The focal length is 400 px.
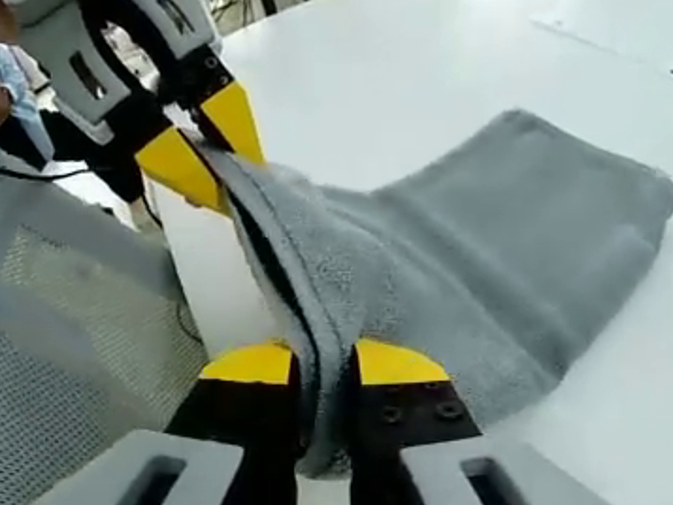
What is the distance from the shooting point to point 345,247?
136 mm

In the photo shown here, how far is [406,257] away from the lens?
0.27m

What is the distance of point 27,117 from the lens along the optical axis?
1.03 metres

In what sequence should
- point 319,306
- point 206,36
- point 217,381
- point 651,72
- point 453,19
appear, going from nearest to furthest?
point 217,381, point 319,306, point 206,36, point 651,72, point 453,19

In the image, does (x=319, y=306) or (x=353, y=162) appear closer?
(x=319, y=306)

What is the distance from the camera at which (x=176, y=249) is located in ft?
1.14

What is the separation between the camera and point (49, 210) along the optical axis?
0.26 meters

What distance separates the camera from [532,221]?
0.914 ft

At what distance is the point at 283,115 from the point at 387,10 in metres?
0.33

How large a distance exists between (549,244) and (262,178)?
0.22 meters

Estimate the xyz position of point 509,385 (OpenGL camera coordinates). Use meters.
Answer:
(0.097, -0.079, -0.203)

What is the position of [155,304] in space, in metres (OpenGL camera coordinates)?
(-0.146, -0.048, -0.302)

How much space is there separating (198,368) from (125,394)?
2.37 inches

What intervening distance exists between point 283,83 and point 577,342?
46.2cm

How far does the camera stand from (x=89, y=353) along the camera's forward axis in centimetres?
23.2

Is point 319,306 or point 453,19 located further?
point 453,19

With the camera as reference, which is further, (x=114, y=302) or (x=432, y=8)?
(x=432, y=8)

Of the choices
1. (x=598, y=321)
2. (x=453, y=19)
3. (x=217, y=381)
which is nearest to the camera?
(x=217, y=381)

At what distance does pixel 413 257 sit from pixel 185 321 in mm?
183

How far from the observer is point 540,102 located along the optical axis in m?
0.36

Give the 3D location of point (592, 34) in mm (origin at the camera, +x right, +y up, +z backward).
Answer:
(378, 284, -420)

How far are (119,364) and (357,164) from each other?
266 mm

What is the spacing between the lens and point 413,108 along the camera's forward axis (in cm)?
39.8
